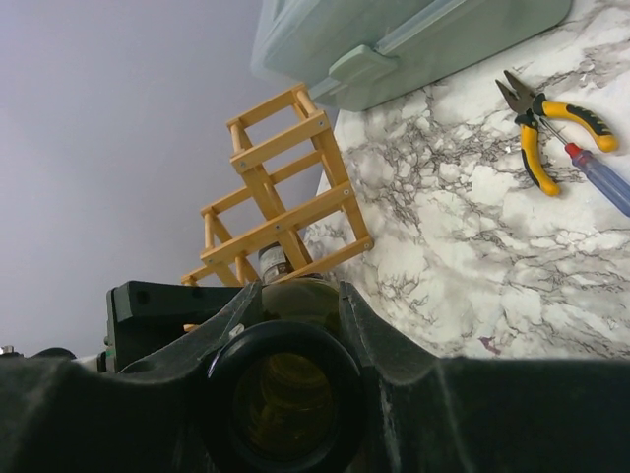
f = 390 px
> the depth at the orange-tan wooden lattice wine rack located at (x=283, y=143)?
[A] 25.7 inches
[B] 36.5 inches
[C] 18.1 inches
[C] 18.1 inches
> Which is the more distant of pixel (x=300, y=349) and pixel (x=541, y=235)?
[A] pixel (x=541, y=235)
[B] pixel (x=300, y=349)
[A] pixel (x=541, y=235)
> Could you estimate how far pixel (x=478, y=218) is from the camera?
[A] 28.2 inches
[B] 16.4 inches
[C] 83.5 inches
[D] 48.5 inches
[B] 16.4 inches
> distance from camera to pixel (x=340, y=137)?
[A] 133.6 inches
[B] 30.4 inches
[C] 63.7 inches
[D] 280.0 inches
[B] 30.4 inches
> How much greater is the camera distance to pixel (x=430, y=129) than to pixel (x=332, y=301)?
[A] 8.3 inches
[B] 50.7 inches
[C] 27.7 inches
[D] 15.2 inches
[D] 15.2 inches
